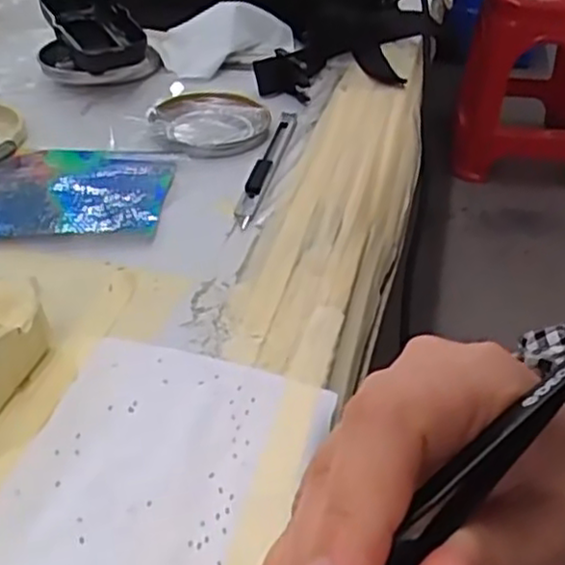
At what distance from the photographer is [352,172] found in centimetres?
43.2

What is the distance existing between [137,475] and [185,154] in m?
0.237

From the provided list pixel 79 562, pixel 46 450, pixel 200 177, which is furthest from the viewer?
pixel 200 177

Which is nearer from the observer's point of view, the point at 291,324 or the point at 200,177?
the point at 291,324

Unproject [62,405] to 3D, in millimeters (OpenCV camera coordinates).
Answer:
(-88, 49, 297)

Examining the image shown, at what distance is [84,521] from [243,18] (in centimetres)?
44.1

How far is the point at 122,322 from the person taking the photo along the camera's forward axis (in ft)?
1.113

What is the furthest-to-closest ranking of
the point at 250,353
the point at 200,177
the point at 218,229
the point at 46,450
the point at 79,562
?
the point at 200,177 → the point at 218,229 → the point at 250,353 → the point at 46,450 → the point at 79,562

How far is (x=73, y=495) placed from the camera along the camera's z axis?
26.4 cm

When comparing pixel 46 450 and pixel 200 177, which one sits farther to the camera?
pixel 200 177

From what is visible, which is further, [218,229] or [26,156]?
[26,156]

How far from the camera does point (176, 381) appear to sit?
0.310 meters

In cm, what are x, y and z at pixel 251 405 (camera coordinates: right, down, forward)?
(-1.2, 5.0, 29.8)

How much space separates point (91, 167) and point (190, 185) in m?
0.064

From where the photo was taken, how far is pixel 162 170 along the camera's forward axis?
442mm

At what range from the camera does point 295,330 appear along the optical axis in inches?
13.20

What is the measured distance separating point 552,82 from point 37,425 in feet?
7.249

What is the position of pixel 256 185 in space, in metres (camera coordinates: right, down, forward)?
(-0.015, -0.057, 0.423)

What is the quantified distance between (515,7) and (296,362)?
5.632ft

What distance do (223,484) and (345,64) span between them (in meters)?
0.403

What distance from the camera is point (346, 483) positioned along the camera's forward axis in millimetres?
150

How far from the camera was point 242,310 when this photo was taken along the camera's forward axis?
0.345 metres

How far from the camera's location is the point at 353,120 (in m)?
0.491
